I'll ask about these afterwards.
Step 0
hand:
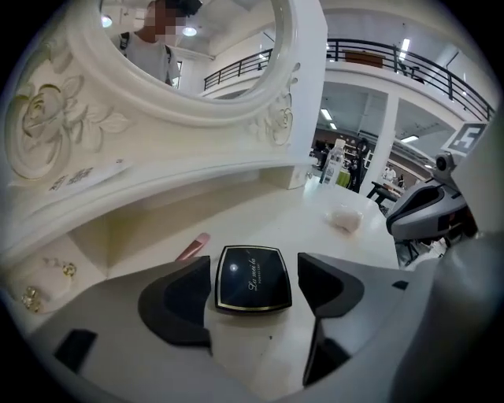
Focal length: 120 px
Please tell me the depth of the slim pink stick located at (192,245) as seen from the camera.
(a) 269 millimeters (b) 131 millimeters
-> b
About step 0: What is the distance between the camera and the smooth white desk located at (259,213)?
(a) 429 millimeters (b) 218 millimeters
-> b
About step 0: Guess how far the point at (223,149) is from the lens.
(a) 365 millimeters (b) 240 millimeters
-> b
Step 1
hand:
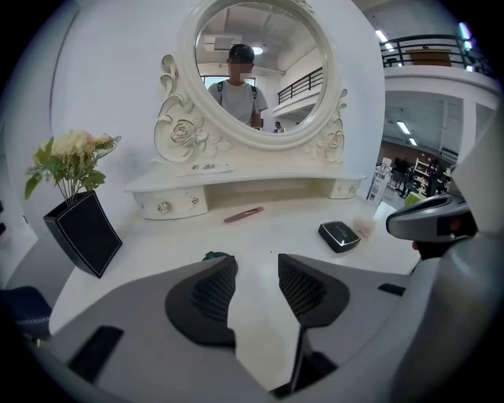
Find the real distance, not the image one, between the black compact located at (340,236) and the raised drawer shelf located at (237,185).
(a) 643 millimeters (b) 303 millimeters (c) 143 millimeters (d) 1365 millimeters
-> b
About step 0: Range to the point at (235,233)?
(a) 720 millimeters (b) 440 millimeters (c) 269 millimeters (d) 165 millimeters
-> d
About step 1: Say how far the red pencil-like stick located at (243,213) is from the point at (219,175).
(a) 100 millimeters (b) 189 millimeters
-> a
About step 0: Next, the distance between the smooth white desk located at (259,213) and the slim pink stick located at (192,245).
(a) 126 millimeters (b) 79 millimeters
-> a
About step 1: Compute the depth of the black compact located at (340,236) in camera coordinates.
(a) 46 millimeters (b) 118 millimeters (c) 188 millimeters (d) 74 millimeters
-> c
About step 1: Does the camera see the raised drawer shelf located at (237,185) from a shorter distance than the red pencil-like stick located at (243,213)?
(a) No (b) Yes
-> a
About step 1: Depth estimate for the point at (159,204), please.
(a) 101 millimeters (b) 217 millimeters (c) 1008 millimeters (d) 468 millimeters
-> b
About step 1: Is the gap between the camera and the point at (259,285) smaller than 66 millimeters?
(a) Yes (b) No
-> b
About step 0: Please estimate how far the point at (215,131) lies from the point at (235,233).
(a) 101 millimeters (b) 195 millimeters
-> b
